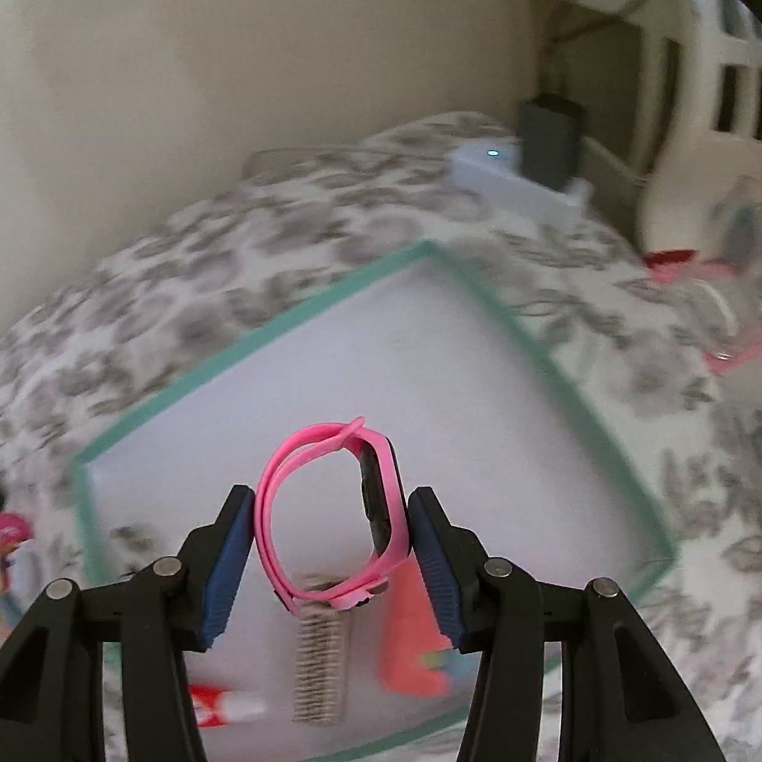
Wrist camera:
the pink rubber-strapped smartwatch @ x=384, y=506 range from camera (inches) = 4.5
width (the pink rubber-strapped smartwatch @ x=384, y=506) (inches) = 1.8
